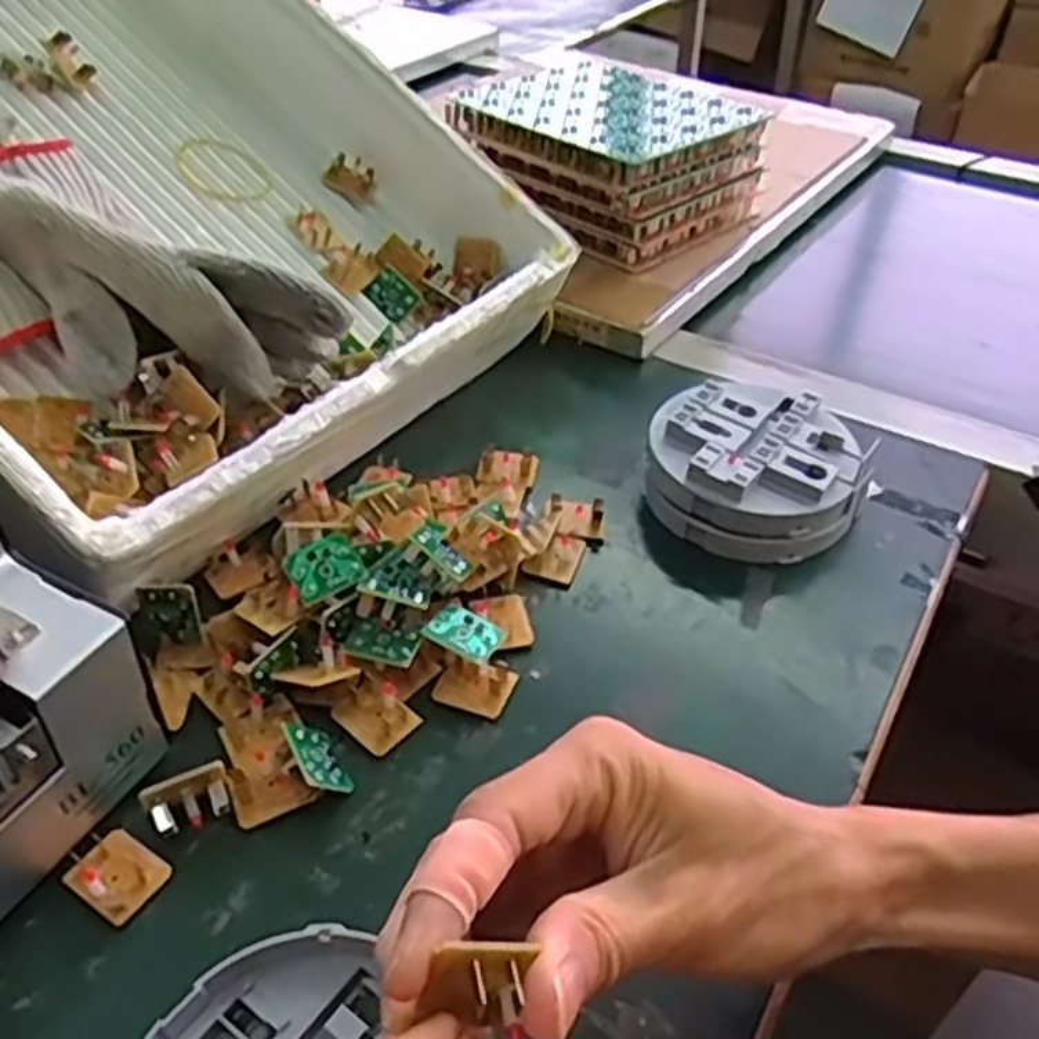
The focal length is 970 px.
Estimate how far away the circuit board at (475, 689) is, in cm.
40.0
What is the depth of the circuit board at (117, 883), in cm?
33.7
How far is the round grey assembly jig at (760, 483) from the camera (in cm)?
48.6
